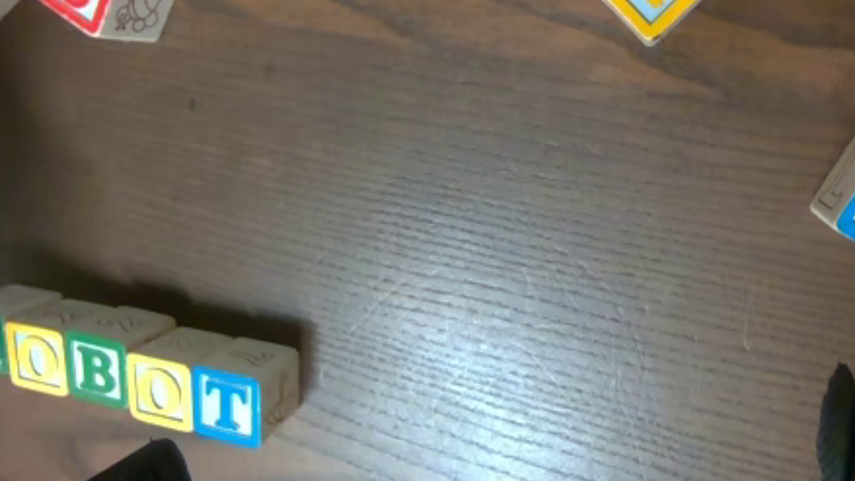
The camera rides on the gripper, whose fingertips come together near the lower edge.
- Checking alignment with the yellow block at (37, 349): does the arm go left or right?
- Should be left.
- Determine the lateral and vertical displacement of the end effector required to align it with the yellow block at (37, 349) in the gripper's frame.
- You'd move 0.187 meters left and 0.076 meters down.
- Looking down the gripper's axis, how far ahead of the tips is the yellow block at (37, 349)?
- Approximately 0.144 meters.
